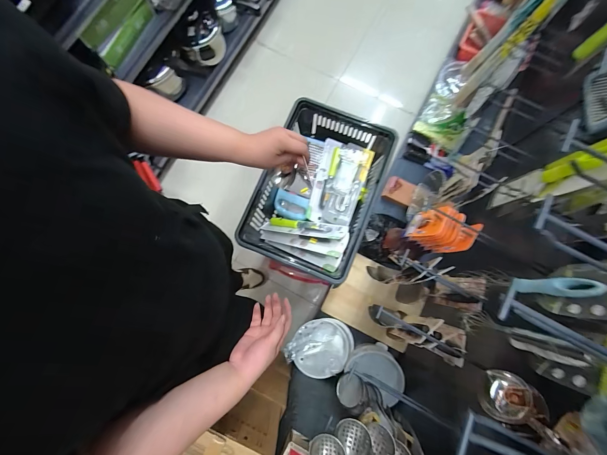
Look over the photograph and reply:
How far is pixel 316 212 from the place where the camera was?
87.3 centimetres

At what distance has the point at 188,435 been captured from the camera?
0.40 meters

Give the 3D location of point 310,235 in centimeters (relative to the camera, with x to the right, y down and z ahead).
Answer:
(2.0, 2.3, 80.3)

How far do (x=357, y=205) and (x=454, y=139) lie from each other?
2.679 feet

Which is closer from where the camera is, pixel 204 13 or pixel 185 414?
pixel 185 414

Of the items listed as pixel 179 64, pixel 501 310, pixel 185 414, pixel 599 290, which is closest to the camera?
pixel 501 310

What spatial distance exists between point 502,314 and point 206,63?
1.64 metres

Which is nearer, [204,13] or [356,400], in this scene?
[356,400]

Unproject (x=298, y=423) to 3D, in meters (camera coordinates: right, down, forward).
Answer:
(-0.011, 0.484, 0.681)

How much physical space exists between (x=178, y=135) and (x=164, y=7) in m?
1.04

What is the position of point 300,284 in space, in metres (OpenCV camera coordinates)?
(-0.014, 0.295, 1.432)

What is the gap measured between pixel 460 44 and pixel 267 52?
3.575 feet

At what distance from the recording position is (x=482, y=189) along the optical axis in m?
0.69

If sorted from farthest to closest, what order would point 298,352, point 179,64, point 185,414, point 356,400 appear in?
point 179,64 > point 298,352 > point 356,400 > point 185,414

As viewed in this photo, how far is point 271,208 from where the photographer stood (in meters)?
0.95

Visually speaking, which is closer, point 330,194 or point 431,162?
point 330,194

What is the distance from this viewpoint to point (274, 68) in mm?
1783

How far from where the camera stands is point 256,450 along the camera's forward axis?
57.6 cm

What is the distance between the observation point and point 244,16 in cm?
150.4

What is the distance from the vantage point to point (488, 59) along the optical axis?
992mm

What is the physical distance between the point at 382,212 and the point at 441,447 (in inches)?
35.41

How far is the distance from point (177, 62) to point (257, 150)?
3.663 ft

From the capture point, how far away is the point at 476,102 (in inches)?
36.91
